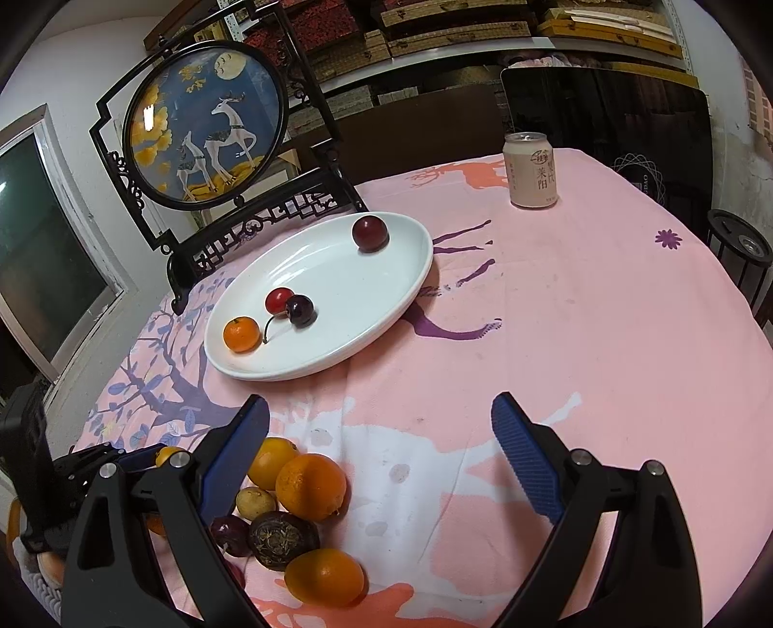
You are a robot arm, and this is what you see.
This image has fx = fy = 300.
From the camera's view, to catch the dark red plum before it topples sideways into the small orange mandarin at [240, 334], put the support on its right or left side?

left

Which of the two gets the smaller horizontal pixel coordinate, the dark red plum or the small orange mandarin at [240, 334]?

the small orange mandarin

